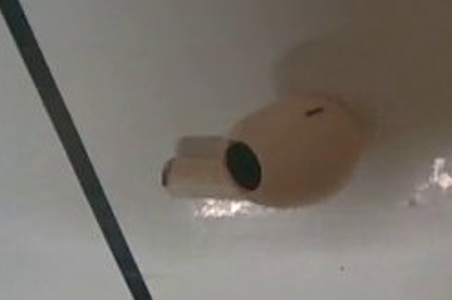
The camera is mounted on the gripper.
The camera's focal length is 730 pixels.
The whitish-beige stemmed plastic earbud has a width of 1.3 centimetres.
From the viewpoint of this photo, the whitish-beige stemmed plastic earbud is 9.1 centimetres away.
